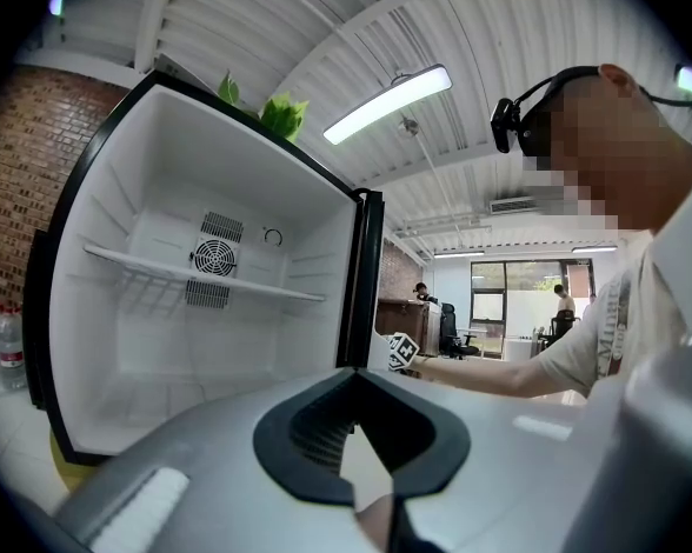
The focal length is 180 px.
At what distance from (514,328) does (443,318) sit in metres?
2.346

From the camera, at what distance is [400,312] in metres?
1.265

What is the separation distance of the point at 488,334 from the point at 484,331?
143mm

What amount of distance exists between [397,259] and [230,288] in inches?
141.80

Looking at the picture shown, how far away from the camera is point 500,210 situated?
210.6 centimetres

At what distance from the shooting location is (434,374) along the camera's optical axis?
41.7 centimetres

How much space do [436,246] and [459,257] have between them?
0.642 meters

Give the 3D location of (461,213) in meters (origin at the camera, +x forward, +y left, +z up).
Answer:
(2.780, -2.062, 1.146)

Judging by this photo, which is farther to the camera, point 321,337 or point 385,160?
point 385,160

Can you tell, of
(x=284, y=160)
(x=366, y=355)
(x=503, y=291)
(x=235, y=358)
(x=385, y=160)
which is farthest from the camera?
(x=503, y=291)

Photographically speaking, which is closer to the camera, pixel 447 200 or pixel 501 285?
pixel 447 200

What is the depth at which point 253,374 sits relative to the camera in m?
0.357

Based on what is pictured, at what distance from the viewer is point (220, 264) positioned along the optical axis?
1.055 ft

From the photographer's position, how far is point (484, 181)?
1972 millimetres

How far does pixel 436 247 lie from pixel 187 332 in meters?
4.736

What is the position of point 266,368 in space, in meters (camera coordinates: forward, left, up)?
(0.384, 0.194, -0.223)

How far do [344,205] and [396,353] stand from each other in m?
0.377

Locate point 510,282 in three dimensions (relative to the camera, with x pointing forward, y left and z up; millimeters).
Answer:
(3232, -3768, -116)

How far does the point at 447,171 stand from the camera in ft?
6.538

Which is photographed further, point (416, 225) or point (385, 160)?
point (416, 225)

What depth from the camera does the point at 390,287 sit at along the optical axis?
3400 mm

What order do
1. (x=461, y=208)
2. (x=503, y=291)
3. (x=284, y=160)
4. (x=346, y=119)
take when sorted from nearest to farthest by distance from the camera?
(x=284, y=160) < (x=346, y=119) < (x=461, y=208) < (x=503, y=291)

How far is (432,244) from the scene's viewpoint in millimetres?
4016
